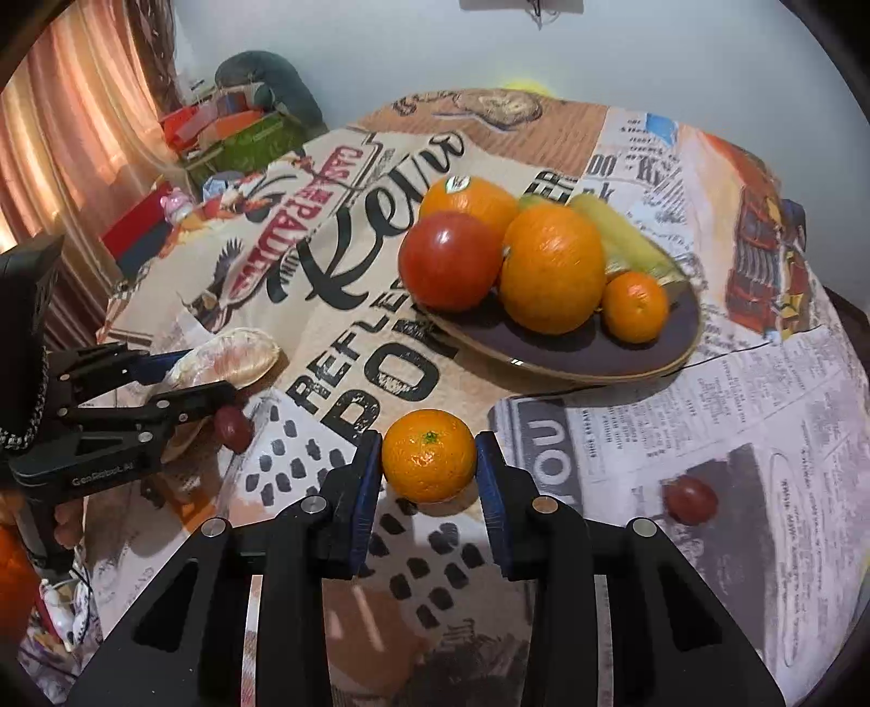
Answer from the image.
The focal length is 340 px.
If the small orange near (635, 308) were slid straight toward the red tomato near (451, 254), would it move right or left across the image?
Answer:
Left
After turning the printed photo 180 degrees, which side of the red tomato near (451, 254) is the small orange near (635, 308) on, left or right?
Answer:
Left
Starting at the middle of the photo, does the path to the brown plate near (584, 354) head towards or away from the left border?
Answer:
Away from
